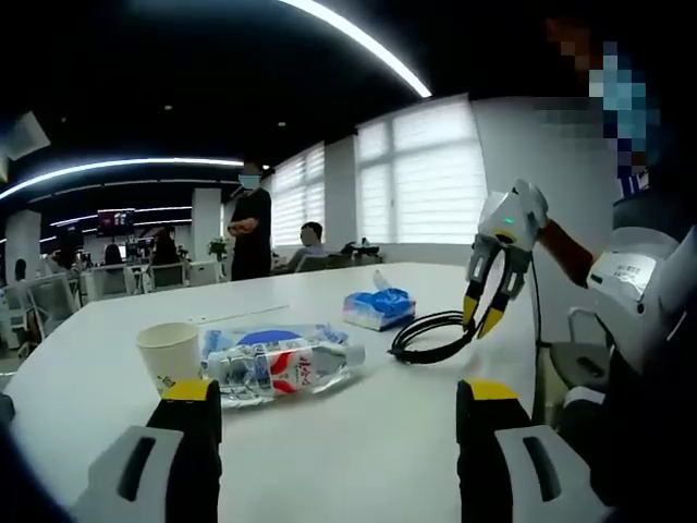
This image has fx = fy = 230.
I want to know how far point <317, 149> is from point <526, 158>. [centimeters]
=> A straight line from point <317, 149> to point <526, 158> would be 322.0cm long.
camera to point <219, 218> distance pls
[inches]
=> The camera sees point <219, 218> at a depth of 188.5in.
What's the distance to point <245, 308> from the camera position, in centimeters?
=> The estimated depth of point <245, 308> from the camera is 57.2cm.
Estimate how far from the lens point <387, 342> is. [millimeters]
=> Looking through the camera, point <387, 342> is about 365mm away.
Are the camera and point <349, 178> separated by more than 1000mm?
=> Yep.
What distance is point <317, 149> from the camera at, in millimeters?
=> The camera sees point <317, 149> at a depth of 3552mm.
